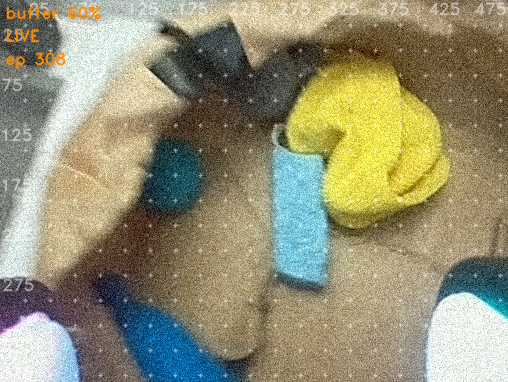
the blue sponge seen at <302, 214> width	0.027 m
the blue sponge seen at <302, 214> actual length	0.066 m
